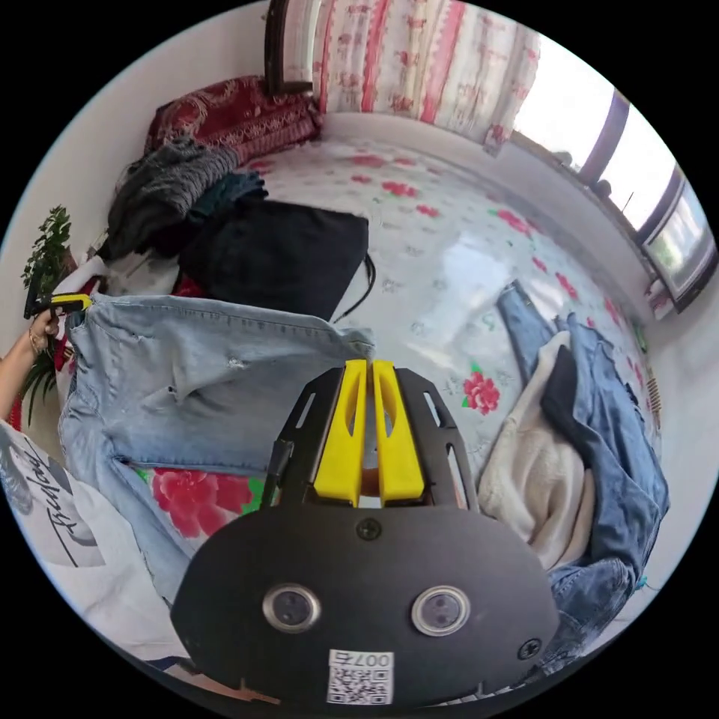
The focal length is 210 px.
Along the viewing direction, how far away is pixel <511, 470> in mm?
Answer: 358 millimetres.
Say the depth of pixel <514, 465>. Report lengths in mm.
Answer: 361 millimetres.
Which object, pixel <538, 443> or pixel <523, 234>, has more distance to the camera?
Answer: Pixel <523, 234>.
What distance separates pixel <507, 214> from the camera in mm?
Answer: 897 millimetres.
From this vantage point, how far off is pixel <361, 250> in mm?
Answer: 536 millimetres.
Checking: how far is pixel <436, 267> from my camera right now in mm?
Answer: 588 millimetres.
